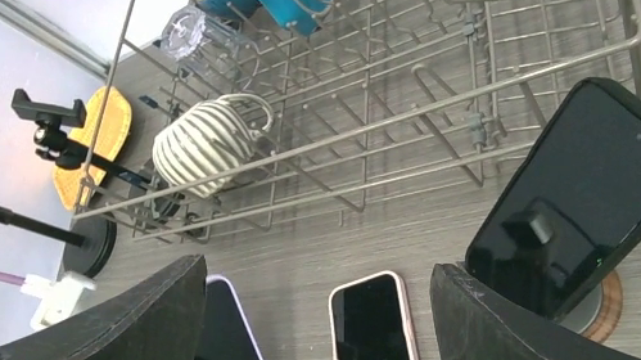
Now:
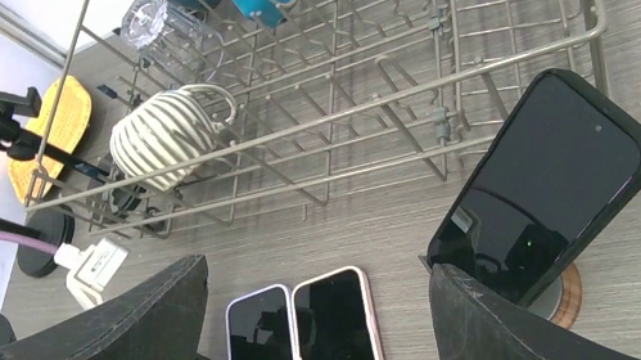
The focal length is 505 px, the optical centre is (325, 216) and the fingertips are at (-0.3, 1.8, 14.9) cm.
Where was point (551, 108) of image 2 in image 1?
[591, 117]
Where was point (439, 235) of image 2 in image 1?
[478, 240]
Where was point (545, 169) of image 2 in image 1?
[585, 176]
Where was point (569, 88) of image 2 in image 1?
[609, 96]
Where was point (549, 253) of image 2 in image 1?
[591, 259]
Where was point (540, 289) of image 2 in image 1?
[581, 295]
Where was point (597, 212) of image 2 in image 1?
out of view
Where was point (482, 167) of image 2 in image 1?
[521, 174]
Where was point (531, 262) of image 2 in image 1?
[572, 268]
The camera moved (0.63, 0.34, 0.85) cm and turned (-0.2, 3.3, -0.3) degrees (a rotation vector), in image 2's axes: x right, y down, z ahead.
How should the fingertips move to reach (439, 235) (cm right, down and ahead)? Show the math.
In image 1: (478, 240)
Lens distortion: small
Without the rotation = (478, 240) rotated by (0.2, -3.3, 0.3) degrees = (447, 239)
Parallax in x = 447 - 439 = 8 px, too small to triangulate
Estimated depth ≈ 32.7 cm
Right of the camera = (x - centre x) × depth / focal length = (439 - 325) × 32.7 / 505 = 7.4 cm
Down from the camera = (y - centre y) × depth / focal length = (235 - 216) × 32.7 / 505 = 1.2 cm
Offset = (right, down, depth) - fingertips = (7.4, 1.2, 32.7) - (-0.3, 1.8, 14.9) = (7.7, -0.6, 17.8) cm
Between the fingers? no
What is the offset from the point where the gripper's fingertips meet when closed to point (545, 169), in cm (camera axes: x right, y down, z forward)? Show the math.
In image 1: (585, 176)
Lens distortion: small
Without the rotation = (585, 176) rotated by (0.2, -3.3, 0.3) degrees = (549, 177)
Parallax in y = 177 - 169 = 8 px, too small to triangulate
Estimated depth ≈ 25.6 cm
Right of the camera = (x - centre x) × depth / focal length = (545 - 325) × 25.6 / 505 = 11.2 cm
Down from the camera = (y - centre y) × depth / focal length = (169 - 216) × 25.6 / 505 = -2.4 cm
Offset = (right, down, depth) - fingertips = (11.2, -2.4, 25.6) - (-0.3, 1.8, 14.9) = (11.5, -4.2, 10.7) cm
Between the fingers? no
